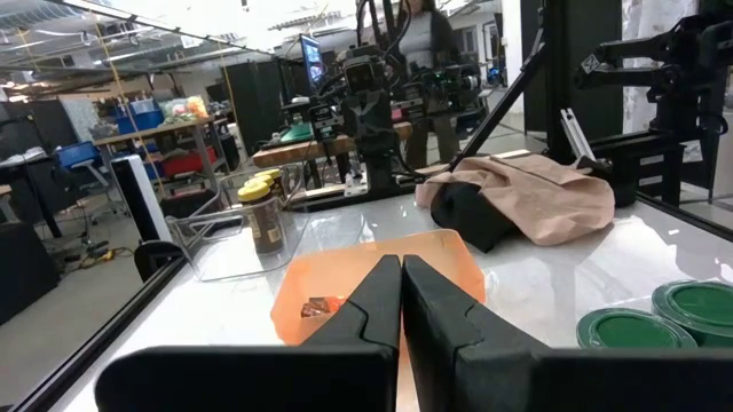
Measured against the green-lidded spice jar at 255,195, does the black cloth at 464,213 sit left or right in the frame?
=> right
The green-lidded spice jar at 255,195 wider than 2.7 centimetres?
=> yes
